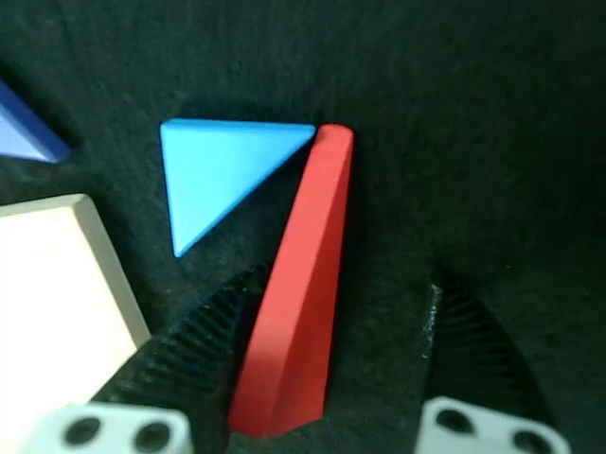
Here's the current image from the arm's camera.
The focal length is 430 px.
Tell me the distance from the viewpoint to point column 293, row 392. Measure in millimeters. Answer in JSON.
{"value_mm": 103}

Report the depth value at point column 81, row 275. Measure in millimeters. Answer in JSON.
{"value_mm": 122}

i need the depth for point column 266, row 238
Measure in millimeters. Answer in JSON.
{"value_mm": 115}

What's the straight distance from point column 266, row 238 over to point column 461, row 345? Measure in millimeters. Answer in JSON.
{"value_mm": 54}

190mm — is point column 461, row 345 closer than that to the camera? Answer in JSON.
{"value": true}

